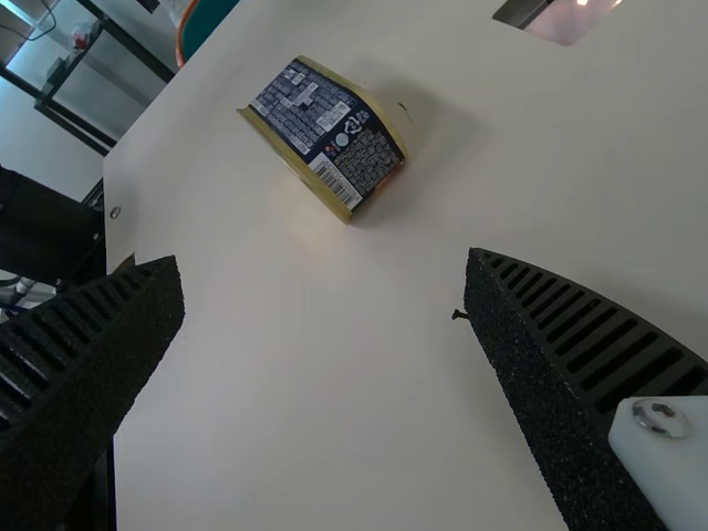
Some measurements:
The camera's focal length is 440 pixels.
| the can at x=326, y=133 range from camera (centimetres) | 21 |
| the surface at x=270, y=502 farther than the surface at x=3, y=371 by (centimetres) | 13 |
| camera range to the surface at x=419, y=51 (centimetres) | 27 |
